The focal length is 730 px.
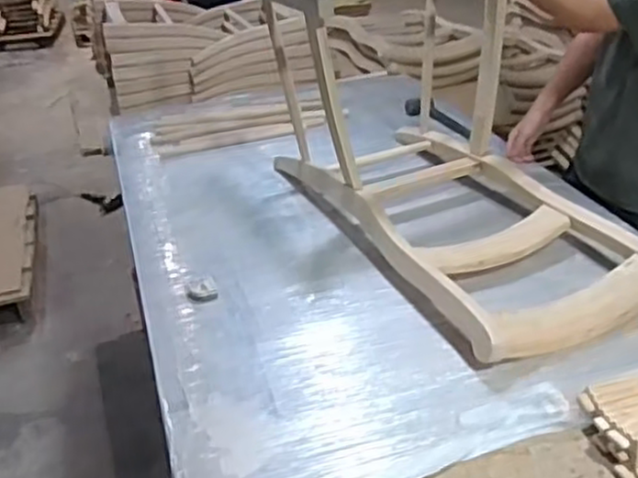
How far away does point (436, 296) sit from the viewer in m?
1.264

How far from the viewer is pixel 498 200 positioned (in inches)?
66.50

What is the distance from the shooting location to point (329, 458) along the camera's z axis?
40.67 inches

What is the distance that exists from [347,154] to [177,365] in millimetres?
539

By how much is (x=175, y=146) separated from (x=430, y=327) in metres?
1.029

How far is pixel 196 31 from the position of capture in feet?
7.794

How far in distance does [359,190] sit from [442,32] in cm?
153.0

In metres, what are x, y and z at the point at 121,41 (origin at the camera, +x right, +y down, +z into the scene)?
(-0.622, -0.622, 2.303)

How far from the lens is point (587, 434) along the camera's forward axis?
1044 millimetres

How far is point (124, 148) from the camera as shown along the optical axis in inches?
82.41

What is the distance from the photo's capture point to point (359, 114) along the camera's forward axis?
218.9cm

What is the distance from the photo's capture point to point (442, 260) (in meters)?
1.377

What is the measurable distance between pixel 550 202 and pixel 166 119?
121.7 centimetres

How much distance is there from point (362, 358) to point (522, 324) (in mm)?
265

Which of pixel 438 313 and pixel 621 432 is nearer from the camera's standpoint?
pixel 621 432

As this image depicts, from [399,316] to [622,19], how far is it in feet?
2.458

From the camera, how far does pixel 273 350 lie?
125.7 cm

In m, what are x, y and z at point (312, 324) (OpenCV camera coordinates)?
(-0.011, 0.152, 1.316)

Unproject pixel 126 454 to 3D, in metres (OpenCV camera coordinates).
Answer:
(-0.546, 0.610, 2.102)

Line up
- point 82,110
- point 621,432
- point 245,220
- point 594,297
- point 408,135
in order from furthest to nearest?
point 82,110
point 408,135
point 245,220
point 594,297
point 621,432

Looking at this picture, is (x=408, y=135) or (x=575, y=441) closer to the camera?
(x=575, y=441)

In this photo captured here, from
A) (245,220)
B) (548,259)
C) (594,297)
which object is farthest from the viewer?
(245,220)

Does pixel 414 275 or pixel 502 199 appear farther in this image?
pixel 502 199
